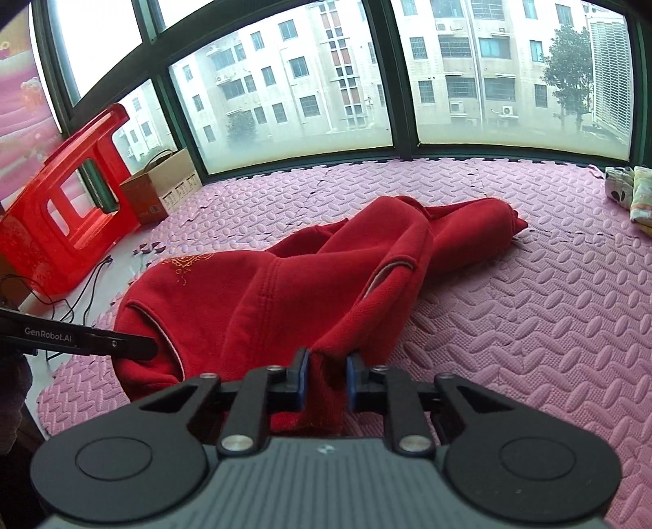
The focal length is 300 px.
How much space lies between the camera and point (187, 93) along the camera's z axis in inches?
26.77

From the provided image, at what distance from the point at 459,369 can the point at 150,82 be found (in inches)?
40.32

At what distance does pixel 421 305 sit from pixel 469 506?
0.256 m

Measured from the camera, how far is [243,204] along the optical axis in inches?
23.77

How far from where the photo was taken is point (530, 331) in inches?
8.81

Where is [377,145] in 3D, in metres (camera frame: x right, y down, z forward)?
(0.123, -0.320, 0.657)

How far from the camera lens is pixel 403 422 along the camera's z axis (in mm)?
63

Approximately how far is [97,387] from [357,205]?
0.471 m

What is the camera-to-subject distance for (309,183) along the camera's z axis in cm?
59.6

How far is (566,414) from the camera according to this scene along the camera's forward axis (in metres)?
0.157

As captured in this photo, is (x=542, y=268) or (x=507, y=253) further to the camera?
(x=507, y=253)

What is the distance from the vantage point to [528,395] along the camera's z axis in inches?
7.18

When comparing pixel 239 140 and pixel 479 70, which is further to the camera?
pixel 239 140

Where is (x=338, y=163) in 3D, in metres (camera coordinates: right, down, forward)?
(0.029, -0.273, 0.662)

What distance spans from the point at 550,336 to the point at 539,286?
0.067 metres

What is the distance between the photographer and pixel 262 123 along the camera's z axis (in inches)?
27.63

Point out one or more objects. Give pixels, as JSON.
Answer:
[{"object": "red plastic stool", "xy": [61, 212]}]

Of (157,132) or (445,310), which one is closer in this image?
(445,310)
